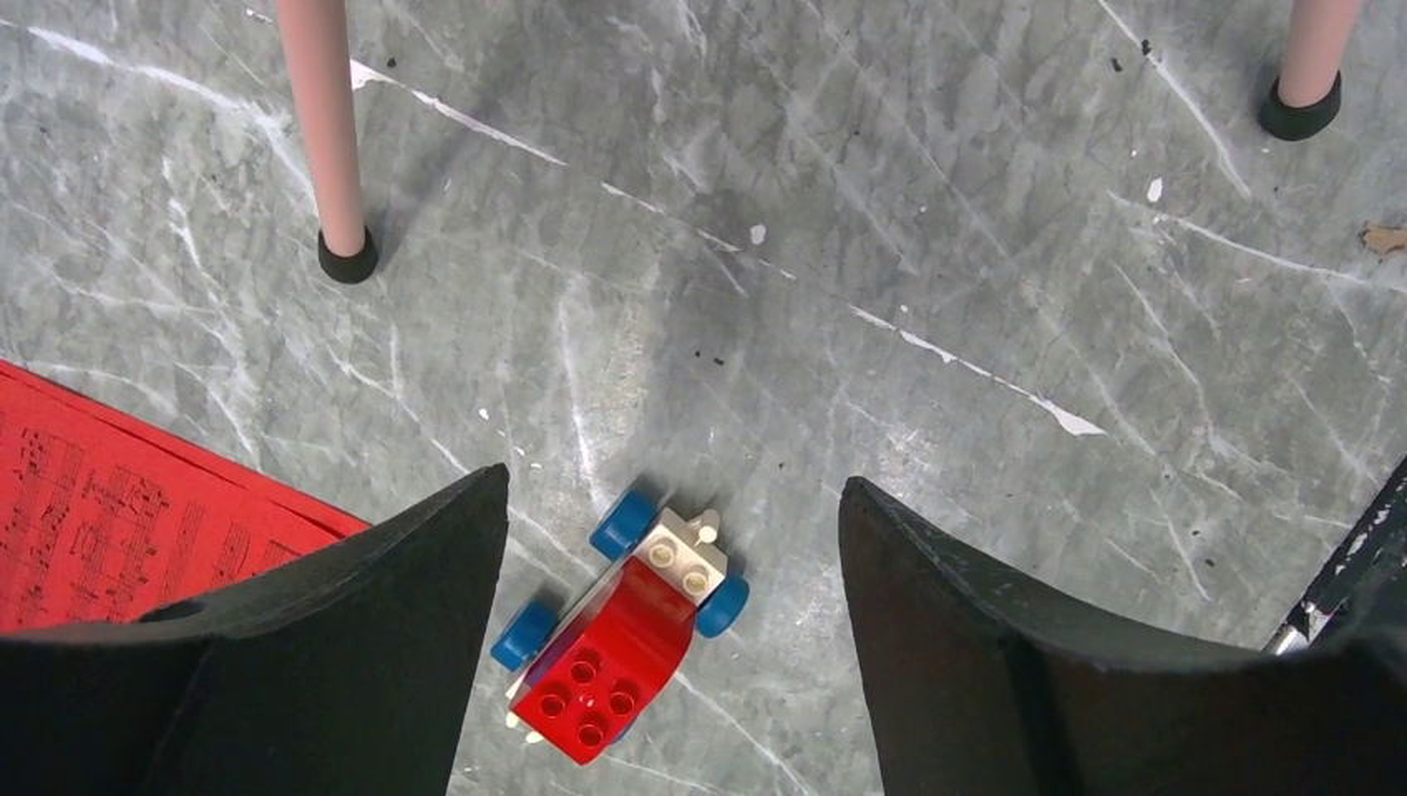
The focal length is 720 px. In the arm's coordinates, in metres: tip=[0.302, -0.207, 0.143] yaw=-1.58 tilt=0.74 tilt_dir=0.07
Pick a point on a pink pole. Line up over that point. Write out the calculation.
Pink pole: pixel (1311, 48)
Where the gripper would land: (712, 398)
Gap right in the image ≈ 0.191 m
Gap up in the image ≈ 0.119 m
Image right, in the arm's axes = (cos(yaw), sin(yaw)) = (cos(-1.58), sin(-1.58)) = (-0.009, -1.000)
Image up, in the arm's axes = (-sin(yaw), cos(yaw)) = (1.000, -0.009)
Move = gap right · image right + gap up · image up = 0.191 · (-0.009, -1.000) + 0.119 · (1.000, -0.009) = (0.117, -0.192) m
Target = tip + move = (0.302, -0.207) + (0.117, -0.192) = (0.419, -0.399) m
Length of the move = √(0.117² + (-0.192)²) = 0.225 m
Lined up before the move (within 0.02 m)? 0.225 ≥ 0.02, so no
